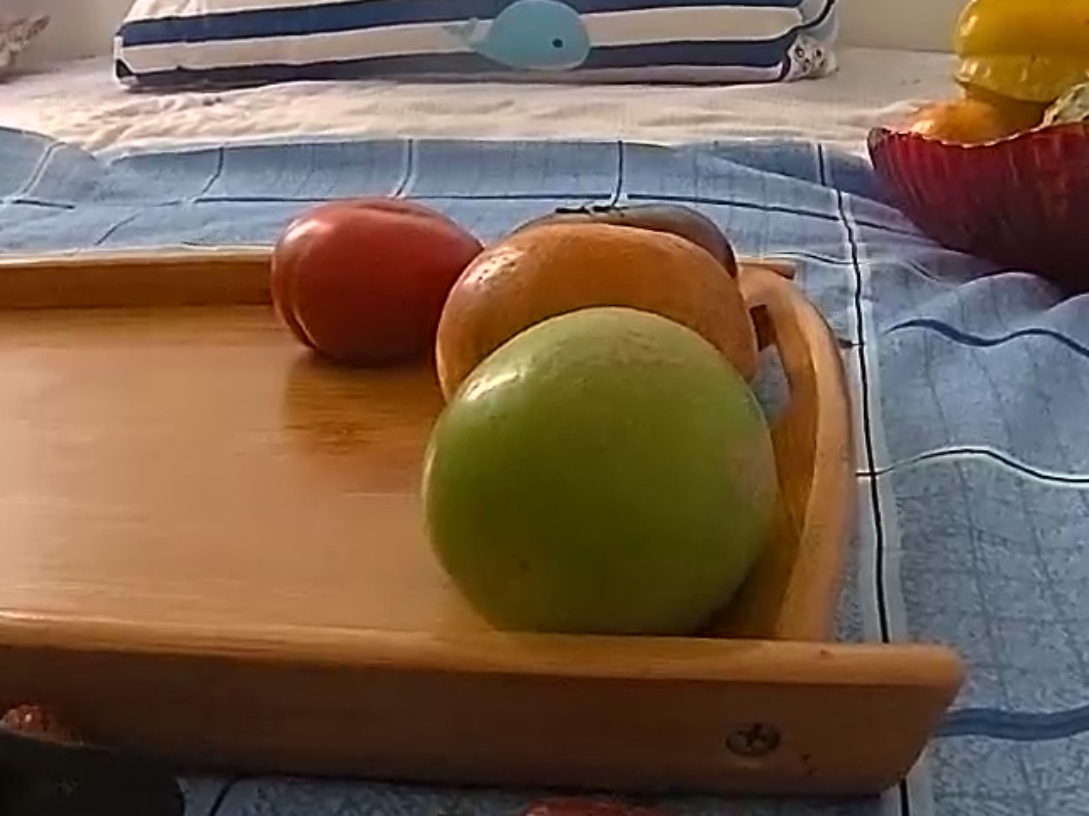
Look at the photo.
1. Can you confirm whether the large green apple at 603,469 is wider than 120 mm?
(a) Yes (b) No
(b) No
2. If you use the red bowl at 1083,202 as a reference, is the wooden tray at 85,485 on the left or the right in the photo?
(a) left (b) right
(a) left
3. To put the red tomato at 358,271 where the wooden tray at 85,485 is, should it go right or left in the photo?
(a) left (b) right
(a) left
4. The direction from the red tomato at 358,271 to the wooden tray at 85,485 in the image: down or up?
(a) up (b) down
(b) down
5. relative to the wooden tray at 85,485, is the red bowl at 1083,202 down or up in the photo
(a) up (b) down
(a) up
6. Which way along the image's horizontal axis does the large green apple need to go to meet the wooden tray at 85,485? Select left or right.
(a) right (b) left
(b) left
